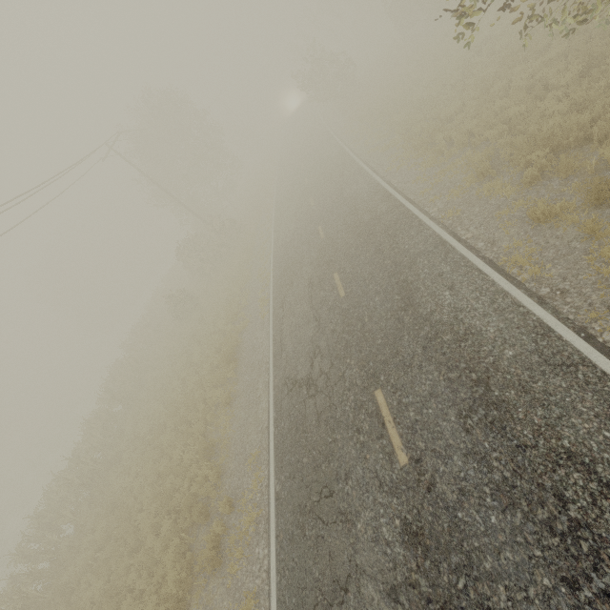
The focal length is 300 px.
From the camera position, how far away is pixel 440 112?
559 inches

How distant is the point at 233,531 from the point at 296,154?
33.0m

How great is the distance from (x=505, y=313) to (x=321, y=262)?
798 centimetres

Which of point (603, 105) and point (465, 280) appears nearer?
point (465, 280)

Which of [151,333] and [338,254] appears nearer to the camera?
[338,254]

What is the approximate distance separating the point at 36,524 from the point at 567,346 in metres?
23.3

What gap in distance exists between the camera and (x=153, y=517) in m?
10.9

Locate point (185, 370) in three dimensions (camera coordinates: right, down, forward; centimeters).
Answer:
(-683, 373, 1741)

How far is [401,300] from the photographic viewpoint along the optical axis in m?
8.51

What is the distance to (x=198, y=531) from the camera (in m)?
8.90

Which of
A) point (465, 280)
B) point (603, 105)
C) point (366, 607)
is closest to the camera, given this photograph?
point (366, 607)

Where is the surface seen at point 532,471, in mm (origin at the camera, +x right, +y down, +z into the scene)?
(3360, 2458, 4508)

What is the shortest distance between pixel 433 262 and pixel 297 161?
83.2ft

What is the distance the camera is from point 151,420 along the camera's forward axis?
650 inches

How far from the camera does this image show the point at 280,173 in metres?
32.8

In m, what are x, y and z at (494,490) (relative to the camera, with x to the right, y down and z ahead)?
(2.89, 2.83, 4.66)

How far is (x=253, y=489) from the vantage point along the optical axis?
842 centimetres

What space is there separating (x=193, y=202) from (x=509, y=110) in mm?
28014

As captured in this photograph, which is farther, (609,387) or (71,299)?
(71,299)

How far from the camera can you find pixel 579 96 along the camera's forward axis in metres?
8.56

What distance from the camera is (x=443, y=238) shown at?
9023 mm

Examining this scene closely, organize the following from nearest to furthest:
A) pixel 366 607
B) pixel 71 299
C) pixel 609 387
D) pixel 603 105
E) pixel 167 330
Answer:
1. pixel 609 387
2. pixel 366 607
3. pixel 603 105
4. pixel 167 330
5. pixel 71 299
